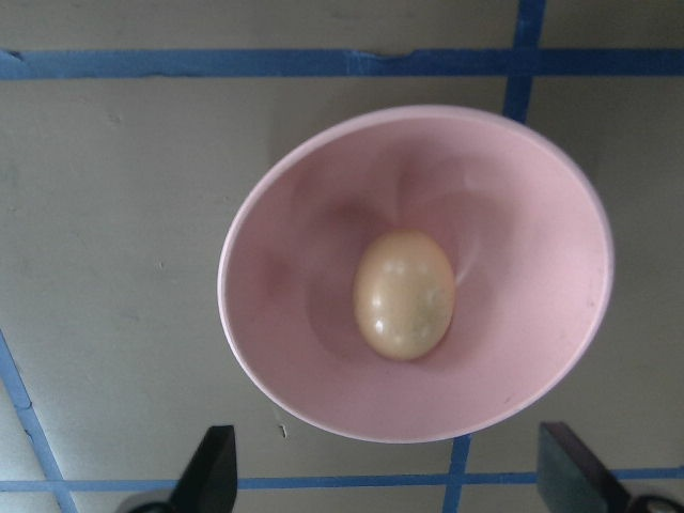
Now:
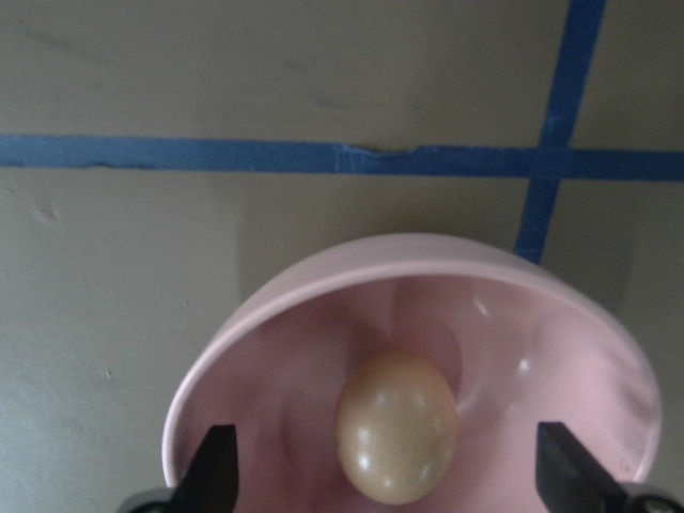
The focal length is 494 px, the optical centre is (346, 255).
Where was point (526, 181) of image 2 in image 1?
[504, 79]
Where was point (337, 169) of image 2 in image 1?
[348, 72]
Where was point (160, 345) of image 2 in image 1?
[204, 237]
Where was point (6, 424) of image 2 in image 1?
[75, 316]
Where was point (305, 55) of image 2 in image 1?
out of view
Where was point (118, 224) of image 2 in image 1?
[170, 127]
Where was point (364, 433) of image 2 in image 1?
[376, 296]
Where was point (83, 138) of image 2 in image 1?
[144, 51]
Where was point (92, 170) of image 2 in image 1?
[150, 79]
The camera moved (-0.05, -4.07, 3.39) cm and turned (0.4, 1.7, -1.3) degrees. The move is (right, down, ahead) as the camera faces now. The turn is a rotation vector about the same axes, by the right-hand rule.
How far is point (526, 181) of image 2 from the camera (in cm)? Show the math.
Same point in image 1: (504, 79)
Lens distortion: small
Corrected for the turn = (504, 79) rotated by (-0.4, -1.7, 1.3) degrees = (491, 88)
Parallax in y = 88 - 181 = -93 px
Pixels from centre = 88 - 255 = -167 px
Depth = (focal length * move down - pixels from centre * move ahead) / parallax = (494 * (-4.07) - (-167) * 3.39) / (-93) = (-2010.58 - (-566.13)) / (-93) = -1444.45 / (-93) = 15.5 cm
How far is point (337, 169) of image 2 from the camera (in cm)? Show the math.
Same point in image 1: (348, 72)
Lens distortion: small
Corrected for the turn = (348, 72) rotated by (-0.4, -1.7, 1.3) degrees = (337, 76)
Parallax in y = 76 - 169 = -93 px
Pixels from centre = 76 - 255 = -179 px
Depth = (focal length * move down - pixels from centre * move ahead) / parallax = (494 * (-4.07) - (-179) * 3.39) / (-93) = (-2010.58 - (-606.81)) / (-93) = -1403.77 / (-93) = 15.1 cm
